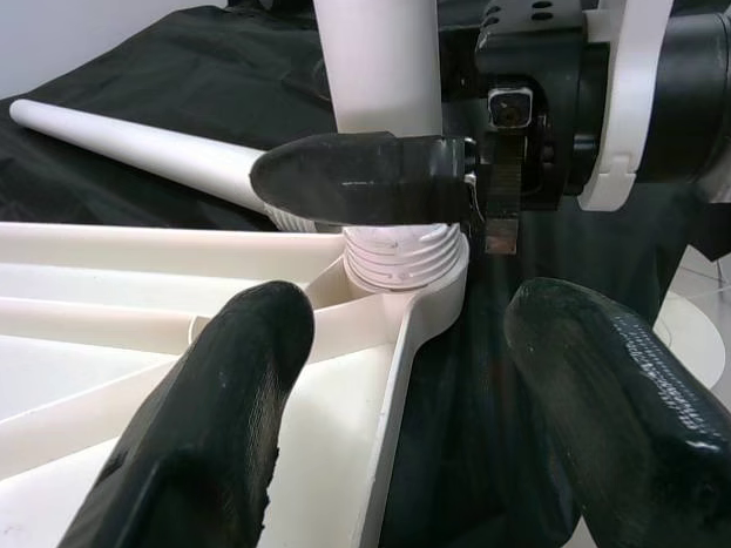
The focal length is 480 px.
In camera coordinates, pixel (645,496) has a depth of 6.0 centimeters.
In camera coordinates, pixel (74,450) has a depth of 19.9 centimeters.
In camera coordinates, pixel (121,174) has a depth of 35.9 centimeters.
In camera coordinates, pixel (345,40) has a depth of 13.5 centimeters.
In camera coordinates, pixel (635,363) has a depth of 6.5 centimeters.
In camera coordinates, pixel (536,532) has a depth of 17.2 centimeters.
